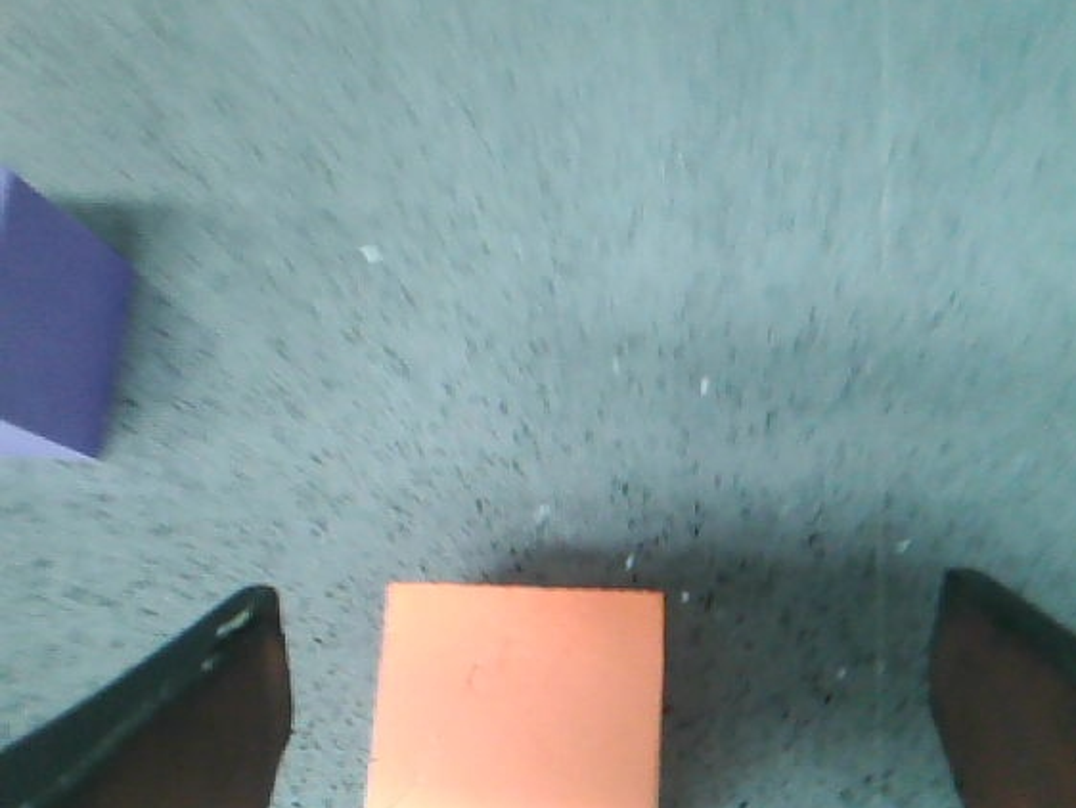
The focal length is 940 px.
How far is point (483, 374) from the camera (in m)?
0.28
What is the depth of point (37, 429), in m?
0.24
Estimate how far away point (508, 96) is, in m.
0.30
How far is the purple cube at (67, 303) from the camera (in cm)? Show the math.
True size ~ 6.6 cm
Endpoints: (67, 213), (67, 458)
Size in pixels = 458 - 213 = 245 px
Distance = focal length * true size / size in pixels = 940 * 6.6 / 245 = 25.3 cm
